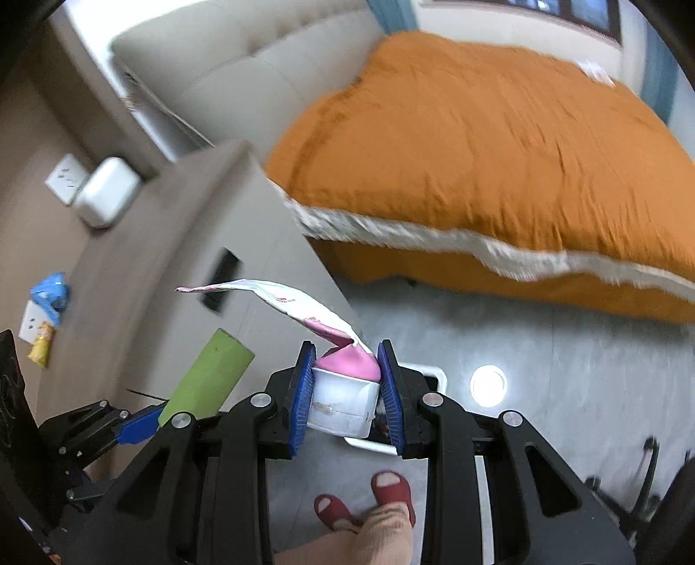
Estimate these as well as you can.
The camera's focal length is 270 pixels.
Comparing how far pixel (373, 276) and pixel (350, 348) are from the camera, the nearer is pixel (350, 348).
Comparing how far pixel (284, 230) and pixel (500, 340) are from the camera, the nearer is pixel (284, 230).
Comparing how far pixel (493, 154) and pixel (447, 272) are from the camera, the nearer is pixel (493, 154).
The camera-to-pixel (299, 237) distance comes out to 483 millimeters.
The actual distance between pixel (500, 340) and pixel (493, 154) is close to 621 millimeters.
